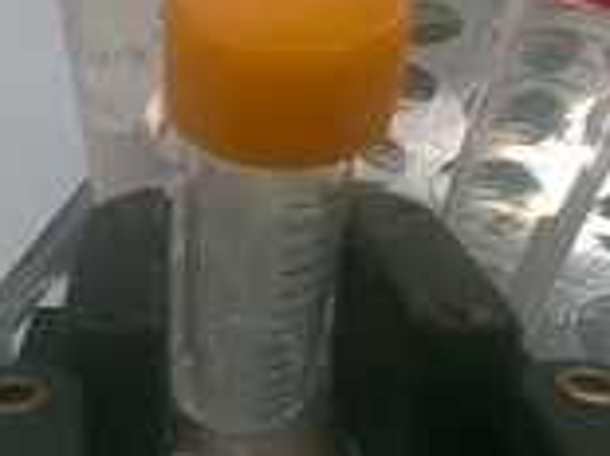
[request] How far away from the viewer does the orange-capped tube seen at (285, 174) sit in mm?
[reply] The camera is separated from the orange-capped tube seen at (285, 174) by 71 mm.
[request] Depth of pixel (29, 178) from the viewer in mm?
[reply] In camera coordinates, pixel (29, 178) has a depth of 248 mm.
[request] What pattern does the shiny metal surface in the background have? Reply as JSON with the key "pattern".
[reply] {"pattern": "round holes"}
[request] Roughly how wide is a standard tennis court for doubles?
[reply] A doubles tennis court is about 11 metres wide.
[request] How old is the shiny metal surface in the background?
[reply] I can't tell its age from the photo.
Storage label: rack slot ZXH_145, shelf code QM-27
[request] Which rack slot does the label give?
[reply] Rack slot ZXH_145
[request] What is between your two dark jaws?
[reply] A clear tube with an orange cap is between your jaws.
